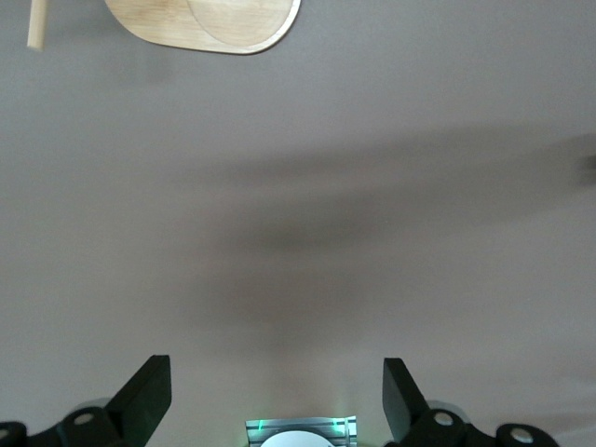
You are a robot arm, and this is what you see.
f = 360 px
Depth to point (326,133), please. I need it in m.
Point (326,133) sits about 0.445 meters away.
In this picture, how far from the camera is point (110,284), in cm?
Point (110,284) sits about 53.2 centimeters away.
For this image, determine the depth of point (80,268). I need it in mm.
The camera is 523 millimeters from point (80,268).
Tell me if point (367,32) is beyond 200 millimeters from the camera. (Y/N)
Y
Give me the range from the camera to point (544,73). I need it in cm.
41.3 centimeters from the camera.
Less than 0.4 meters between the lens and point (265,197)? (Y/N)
N
